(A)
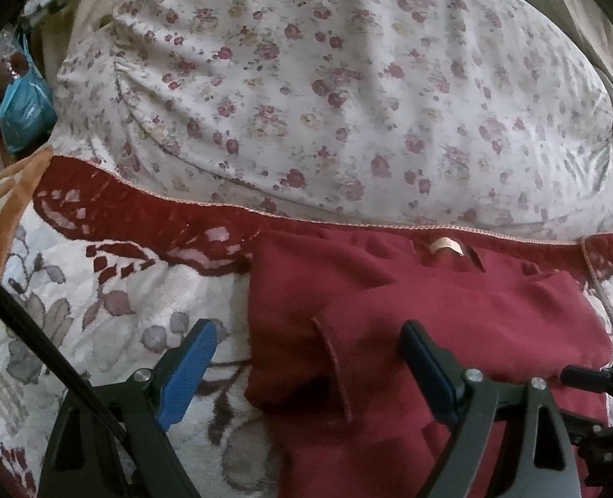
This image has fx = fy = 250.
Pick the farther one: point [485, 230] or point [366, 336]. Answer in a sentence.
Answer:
Out of point [485, 230] and point [366, 336], the one further from the camera is point [485, 230].
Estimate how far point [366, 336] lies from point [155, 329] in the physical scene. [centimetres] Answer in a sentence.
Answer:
Point [155, 329] and point [366, 336] are 16.1 cm apart.
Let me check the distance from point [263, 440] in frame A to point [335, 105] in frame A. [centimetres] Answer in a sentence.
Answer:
In the real scene, point [263, 440] in frame A and point [335, 105] in frame A are separated by 35.5 cm, point to point.
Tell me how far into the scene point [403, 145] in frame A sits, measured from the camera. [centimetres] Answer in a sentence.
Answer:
The distance from the camera to point [403, 145] in frame A comes out to 29.8 cm.
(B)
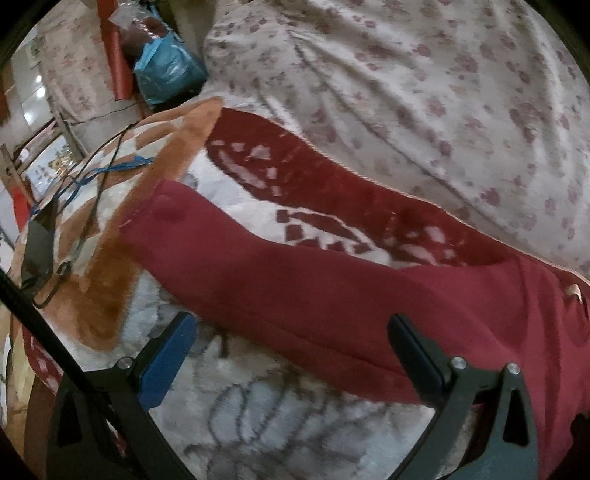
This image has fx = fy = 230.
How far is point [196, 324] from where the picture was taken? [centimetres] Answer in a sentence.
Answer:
The scene depth at point [196, 324] is 20.5 cm.
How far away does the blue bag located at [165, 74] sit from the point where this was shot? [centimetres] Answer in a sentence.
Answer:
The camera sees the blue bag located at [165, 74] at a depth of 46.2 cm.
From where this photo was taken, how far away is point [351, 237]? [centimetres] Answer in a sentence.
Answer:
Looking through the camera, point [351, 237] is about 25.5 cm away.
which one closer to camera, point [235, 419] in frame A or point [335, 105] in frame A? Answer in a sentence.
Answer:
Of point [235, 419] in frame A and point [335, 105] in frame A, nearest the camera position is point [235, 419] in frame A.
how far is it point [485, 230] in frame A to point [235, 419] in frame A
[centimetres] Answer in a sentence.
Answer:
The distance from point [485, 230] in frame A to point [235, 419] in frame A is 40.5 cm.
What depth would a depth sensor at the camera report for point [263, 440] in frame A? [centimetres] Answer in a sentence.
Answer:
From the look of it, point [263, 440] in frame A is 11.9 cm from the camera.
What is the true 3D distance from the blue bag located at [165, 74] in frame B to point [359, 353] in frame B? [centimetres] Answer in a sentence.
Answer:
The Euclidean distance from the blue bag located at [165, 74] in frame B to point [359, 353] in frame B measures 80.8 cm.
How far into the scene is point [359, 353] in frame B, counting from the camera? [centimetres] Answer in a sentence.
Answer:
The depth of point [359, 353] in frame B is 12.9 cm.
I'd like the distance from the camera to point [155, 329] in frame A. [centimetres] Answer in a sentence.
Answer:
The scene depth at point [155, 329] in frame A is 17.0 cm.
